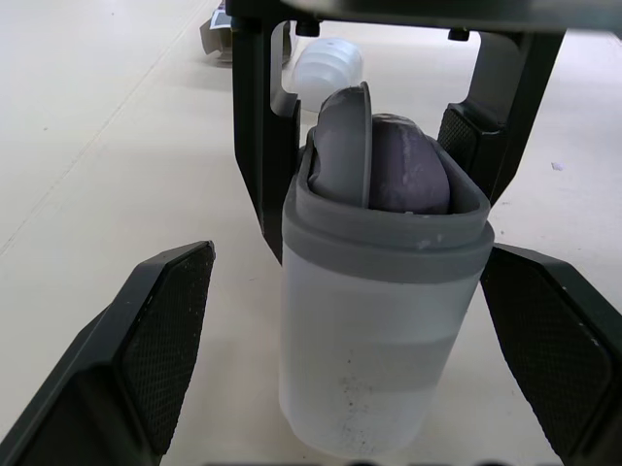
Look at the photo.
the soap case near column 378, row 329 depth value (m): 0.075
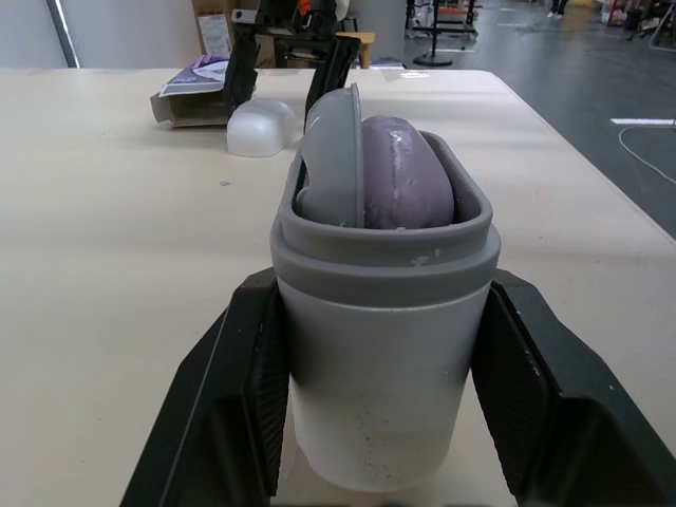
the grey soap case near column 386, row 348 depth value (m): 0.069
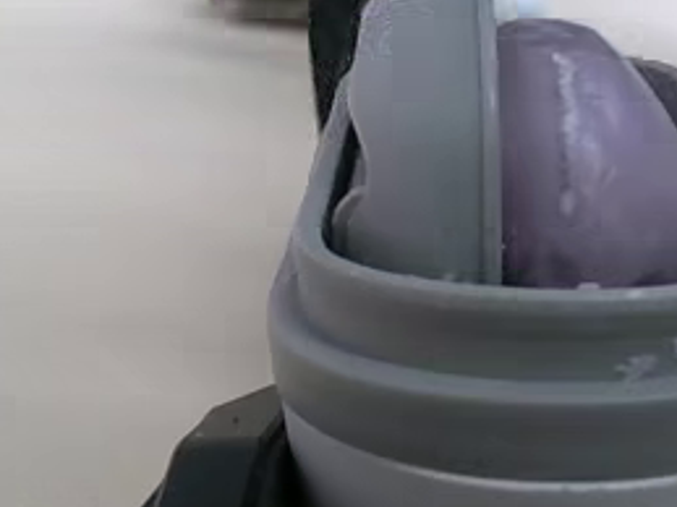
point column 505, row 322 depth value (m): 0.062
